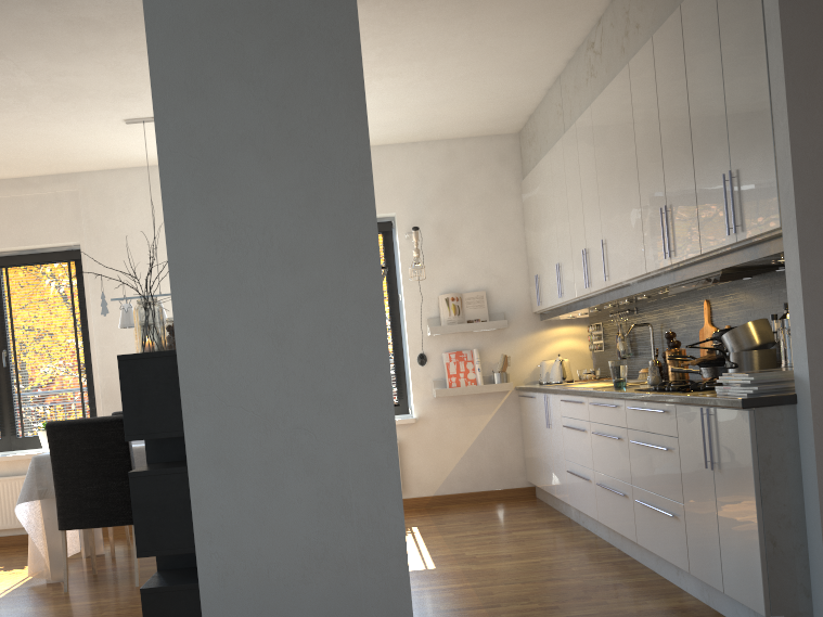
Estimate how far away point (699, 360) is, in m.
4.376
